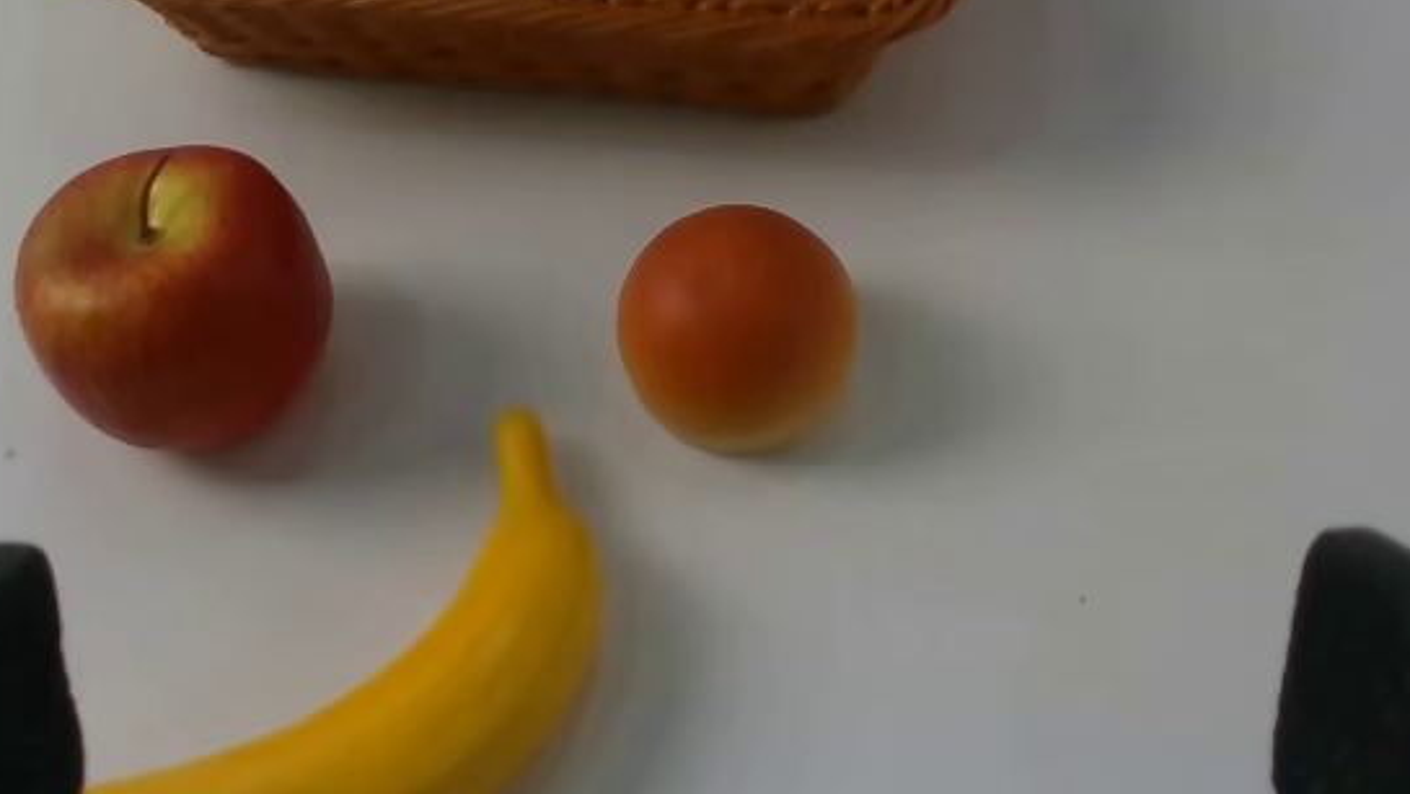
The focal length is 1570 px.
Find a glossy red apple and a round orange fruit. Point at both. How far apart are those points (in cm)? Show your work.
Glossy red apple: pixel (177, 298), depth ≈ 39.4 cm
Round orange fruit: pixel (741, 324), depth ≈ 40.3 cm
Gap in the image plane ≈ 14.1 cm
Depth gap = 40.3 - 39.4 = 0.9 cm
Straight-line distance = √(gap in the image plane² + depth gap²) = √(14.1² + 0.9²) = 14.1 cm
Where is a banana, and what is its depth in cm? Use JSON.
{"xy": [430, 665], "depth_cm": 35.9}
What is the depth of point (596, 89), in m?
0.521
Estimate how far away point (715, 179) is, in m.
0.503
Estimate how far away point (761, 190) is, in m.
0.500
